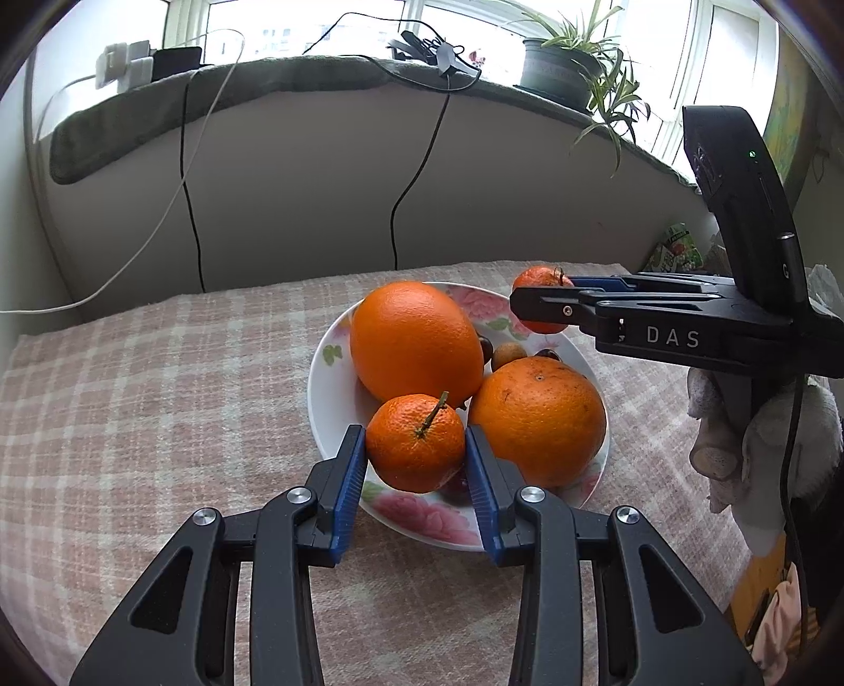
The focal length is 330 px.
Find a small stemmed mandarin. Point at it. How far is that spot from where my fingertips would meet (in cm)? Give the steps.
Where the fingertips would meet: pixel (415, 435), depth: about 13.1 cm
Small stemmed mandarin: pixel (406, 459), depth: about 10.2 cm
Ahead = object depth - fingertip depth = 10.2 - 13.1 = -2.9 cm
Right of the fingertips: about -0.3 cm
Down from the fingertips: about 0.1 cm
Distance = sqrt(ahead^2 + right^2 + down^2) = sqrt((-2.9)^2 + (-0.3)^2 + 0.1^2) = 2.9 cm
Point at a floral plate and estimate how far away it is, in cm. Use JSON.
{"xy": [317, 380], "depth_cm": 16.1}
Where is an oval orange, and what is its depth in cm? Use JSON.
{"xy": [417, 343], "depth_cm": 14.5}
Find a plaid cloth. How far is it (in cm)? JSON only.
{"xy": [159, 396], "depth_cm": 16.4}
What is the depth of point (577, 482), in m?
0.147
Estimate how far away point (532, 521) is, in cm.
7.0
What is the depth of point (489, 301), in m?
0.234
